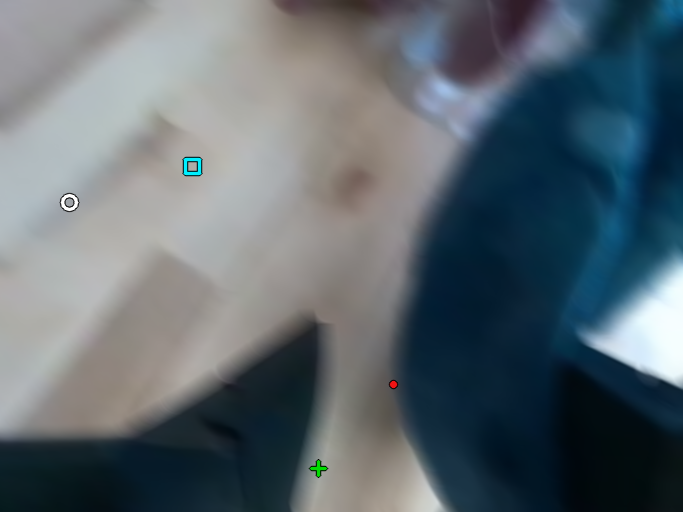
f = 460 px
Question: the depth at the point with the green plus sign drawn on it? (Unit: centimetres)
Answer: 24.0 centimetres from the camera.

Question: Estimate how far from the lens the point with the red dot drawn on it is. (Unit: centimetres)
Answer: It's about 26.7 centimetres away.

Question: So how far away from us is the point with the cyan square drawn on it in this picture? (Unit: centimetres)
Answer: Maybe 26.1 centimetres.

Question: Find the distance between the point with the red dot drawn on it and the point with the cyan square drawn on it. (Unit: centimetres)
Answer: I'd say 16.7 centimetres.

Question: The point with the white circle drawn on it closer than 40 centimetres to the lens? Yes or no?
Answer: Yes.

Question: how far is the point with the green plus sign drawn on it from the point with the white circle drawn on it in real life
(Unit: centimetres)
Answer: It's about 18.2 centimetres.

